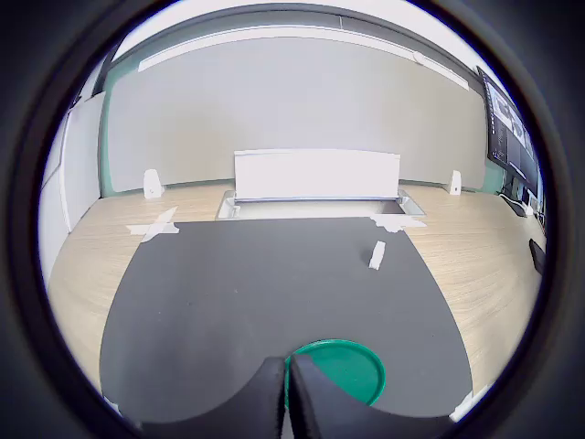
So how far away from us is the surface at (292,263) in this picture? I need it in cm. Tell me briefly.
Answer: The camera is 29.5 cm from the surface at (292,263).
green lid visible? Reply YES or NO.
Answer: YES
